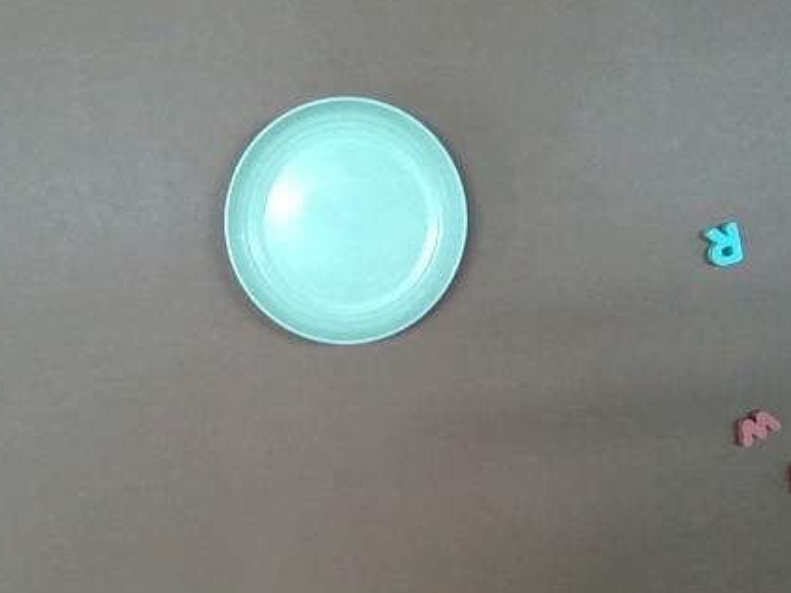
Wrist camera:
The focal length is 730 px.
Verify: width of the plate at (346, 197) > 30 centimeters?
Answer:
No
